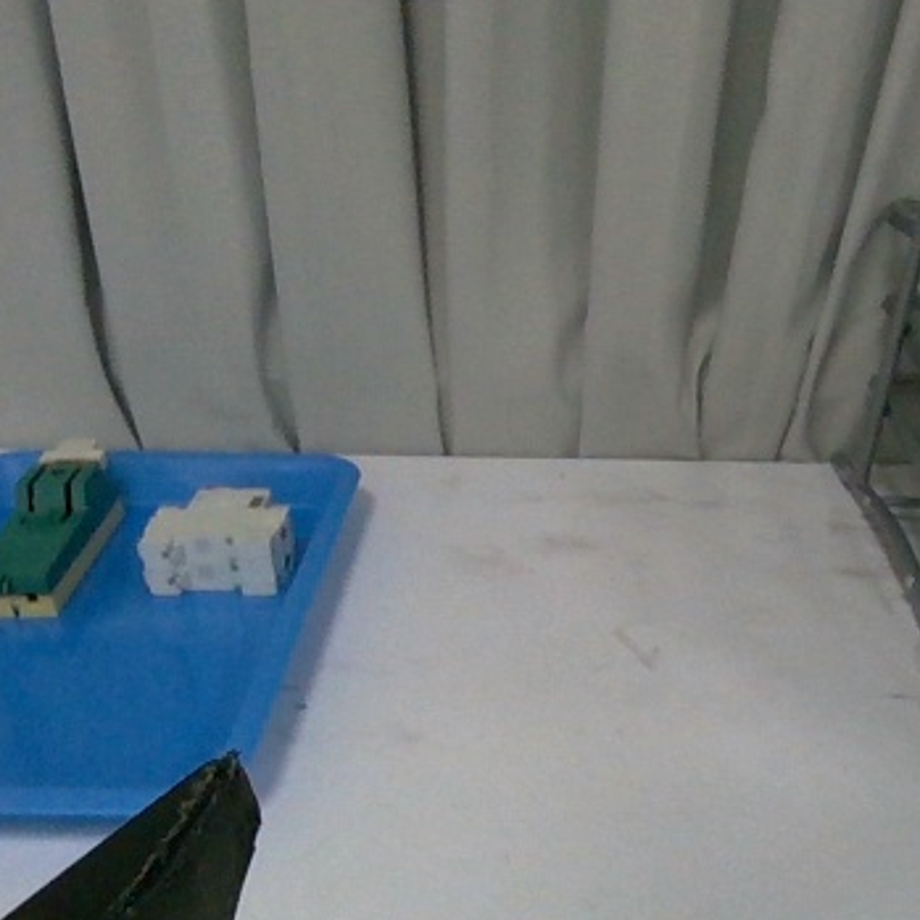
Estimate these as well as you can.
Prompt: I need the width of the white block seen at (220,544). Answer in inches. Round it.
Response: About 3 in across.

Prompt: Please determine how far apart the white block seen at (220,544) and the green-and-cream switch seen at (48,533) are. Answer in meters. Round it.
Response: Roughly 0.11 m in a straight line.

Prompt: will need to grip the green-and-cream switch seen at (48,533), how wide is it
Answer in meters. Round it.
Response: Somewhere near 0.05 m.

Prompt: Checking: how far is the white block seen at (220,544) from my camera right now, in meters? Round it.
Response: Depth: 0.58 m.

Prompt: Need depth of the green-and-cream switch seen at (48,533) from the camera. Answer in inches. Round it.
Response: 24 in or so.

